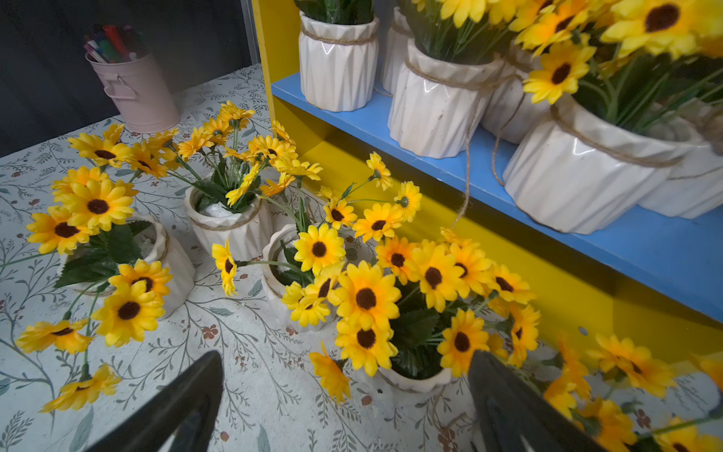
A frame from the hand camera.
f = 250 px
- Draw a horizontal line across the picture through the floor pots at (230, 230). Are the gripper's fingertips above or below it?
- below
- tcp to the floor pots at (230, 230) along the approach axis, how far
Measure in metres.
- 0.185 metres
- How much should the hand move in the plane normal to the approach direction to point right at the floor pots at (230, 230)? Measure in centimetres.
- left 13.6 centimetres; down 4.7 centimetres
